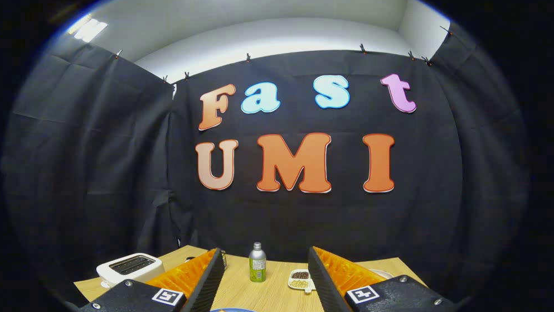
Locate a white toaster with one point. (130, 268)
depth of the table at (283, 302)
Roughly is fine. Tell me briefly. Looks like 0.41 metres.
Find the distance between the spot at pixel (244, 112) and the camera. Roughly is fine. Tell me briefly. Maybe 1.05 metres.
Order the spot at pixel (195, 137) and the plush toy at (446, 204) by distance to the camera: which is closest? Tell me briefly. I don't see a plush toy.
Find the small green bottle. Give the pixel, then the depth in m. (257, 263), 0.55 metres
